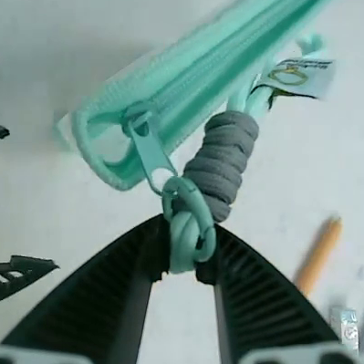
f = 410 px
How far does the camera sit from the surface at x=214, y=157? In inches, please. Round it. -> Close to 6 in.
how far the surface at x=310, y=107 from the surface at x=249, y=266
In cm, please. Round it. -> I'd say 27 cm.
